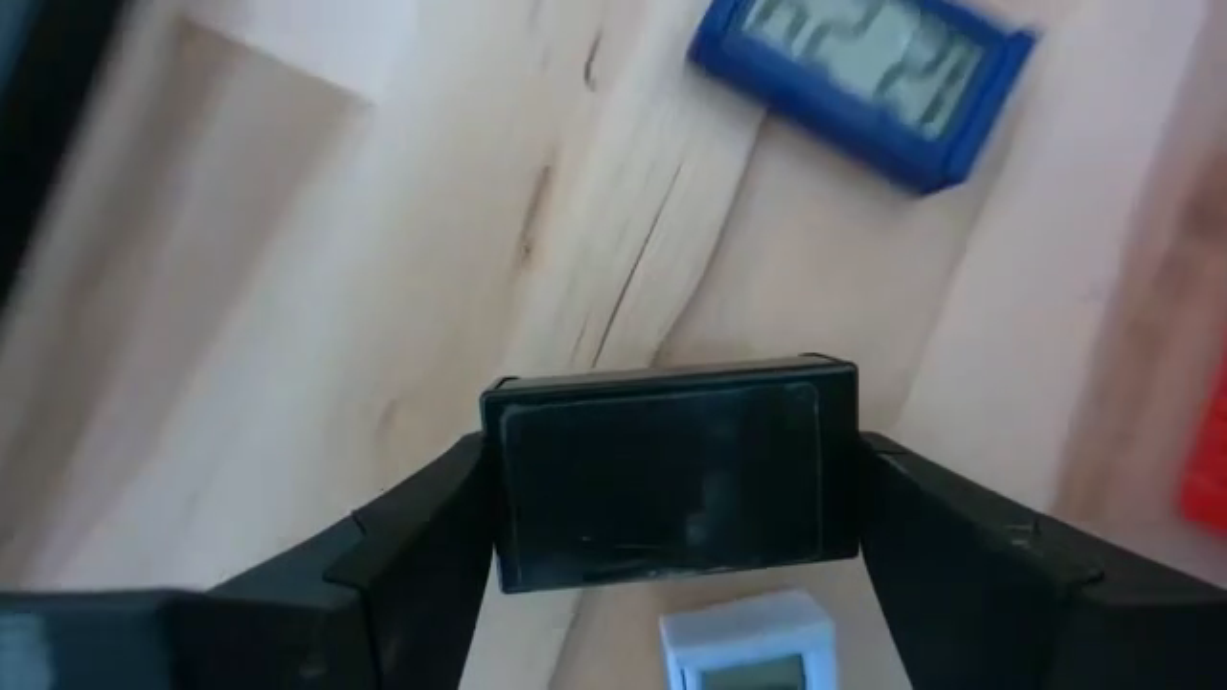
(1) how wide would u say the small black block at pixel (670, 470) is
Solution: My estimate is 3.2 cm.
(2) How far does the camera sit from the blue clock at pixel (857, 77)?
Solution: Roughly 12.2 cm.
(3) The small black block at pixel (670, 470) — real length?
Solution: 5.7 cm end to end.
